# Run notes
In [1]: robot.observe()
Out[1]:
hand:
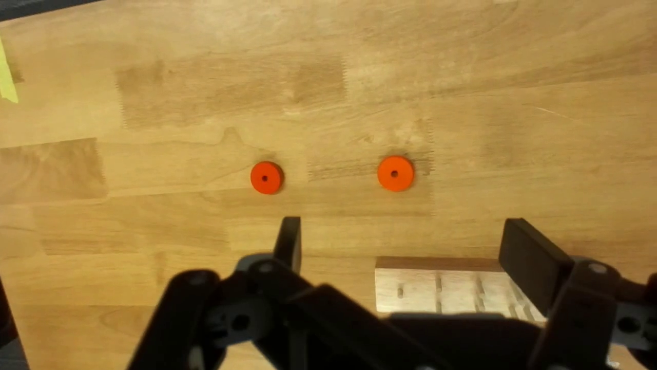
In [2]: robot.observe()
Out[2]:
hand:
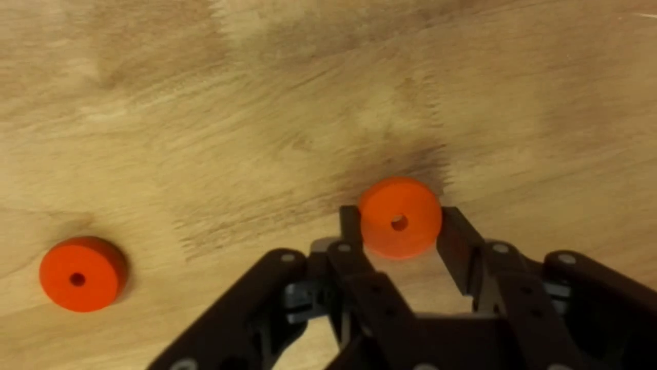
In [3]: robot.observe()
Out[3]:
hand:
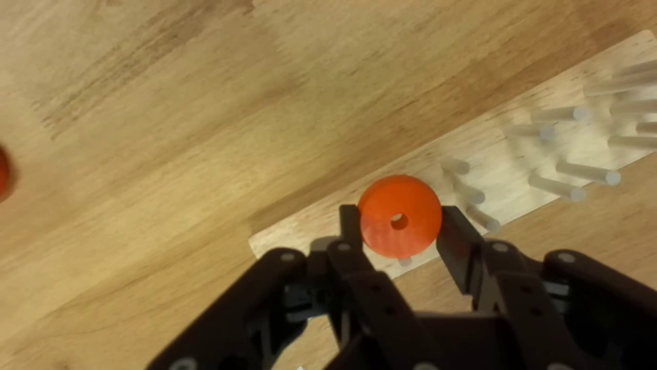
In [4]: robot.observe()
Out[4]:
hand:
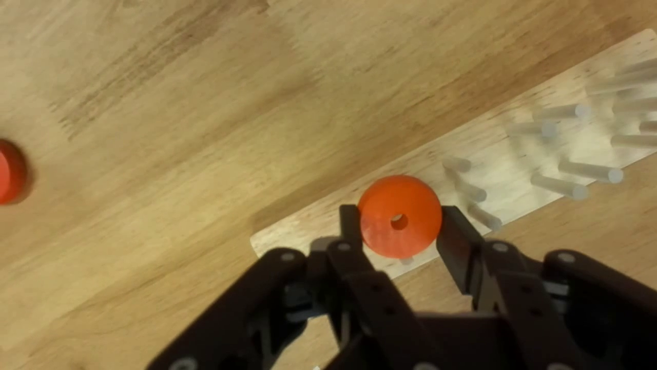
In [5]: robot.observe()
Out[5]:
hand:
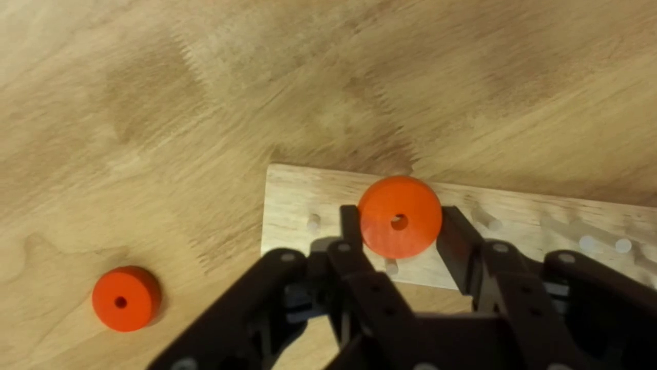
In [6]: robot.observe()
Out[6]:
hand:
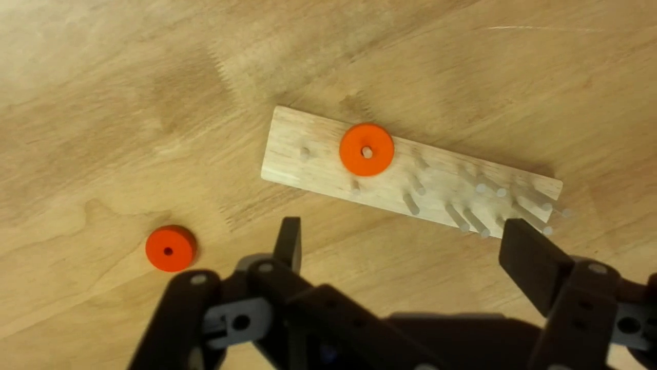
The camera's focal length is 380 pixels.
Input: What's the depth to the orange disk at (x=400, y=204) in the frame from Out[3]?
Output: 6.2 in
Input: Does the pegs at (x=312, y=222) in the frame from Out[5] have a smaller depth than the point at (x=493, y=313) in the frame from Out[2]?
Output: no
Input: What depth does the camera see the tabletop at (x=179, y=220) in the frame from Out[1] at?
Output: 18.3 in
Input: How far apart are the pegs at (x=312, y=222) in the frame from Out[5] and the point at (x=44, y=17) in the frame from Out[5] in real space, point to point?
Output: 7.2 in
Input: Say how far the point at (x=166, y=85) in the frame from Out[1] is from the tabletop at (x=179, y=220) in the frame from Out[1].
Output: 6.4 in
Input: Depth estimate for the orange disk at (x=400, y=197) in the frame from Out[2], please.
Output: 6.2 in
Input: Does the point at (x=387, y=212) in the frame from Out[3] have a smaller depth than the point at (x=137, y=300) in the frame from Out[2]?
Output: yes
